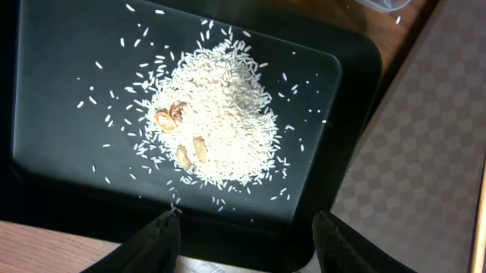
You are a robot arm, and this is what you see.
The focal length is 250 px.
What about the black tray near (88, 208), within 40 cm of the jaw tips?
A. No
B. Yes
Answer:
B. Yes
